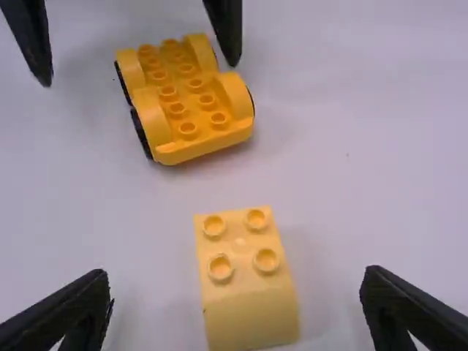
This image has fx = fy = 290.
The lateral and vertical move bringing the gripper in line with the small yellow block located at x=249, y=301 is 0.4 centimetres right and 0.6 centimetres down.
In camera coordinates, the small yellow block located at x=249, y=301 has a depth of 9.5 centimetres.
